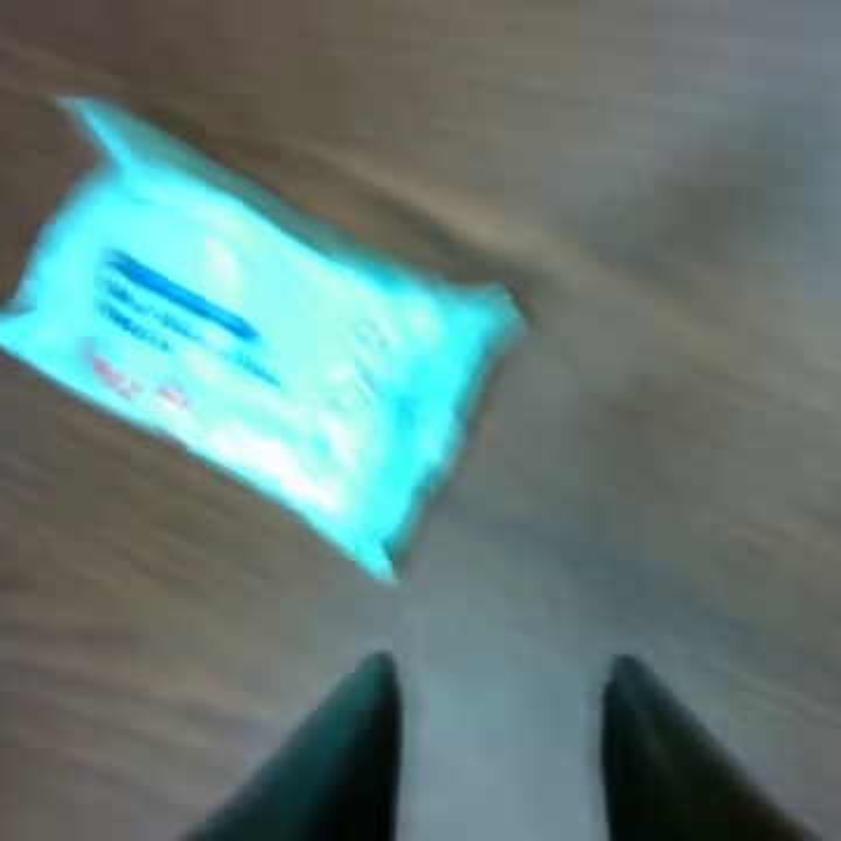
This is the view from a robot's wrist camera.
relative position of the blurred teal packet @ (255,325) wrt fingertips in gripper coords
left: 0.061 m, then up: 0.014 m, then forward: 0.108 m
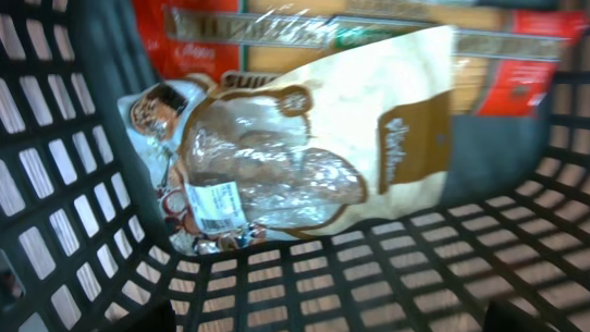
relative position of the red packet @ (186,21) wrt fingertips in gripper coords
left: 0.083 m, then up: 0.072 m, then forward: 0.166 m
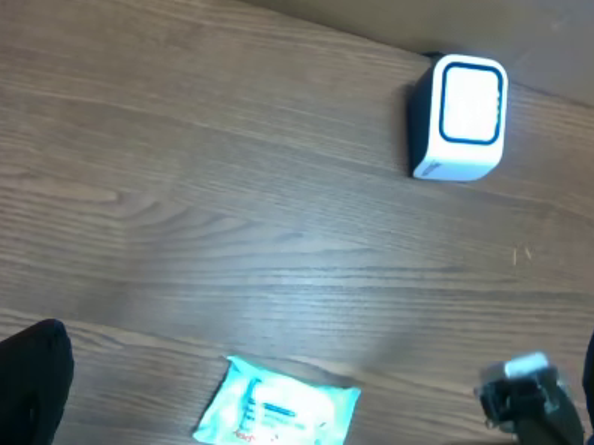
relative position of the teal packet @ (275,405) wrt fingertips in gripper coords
left: 0.043 m, then down: 0.320 m, then forward: 0.243 m
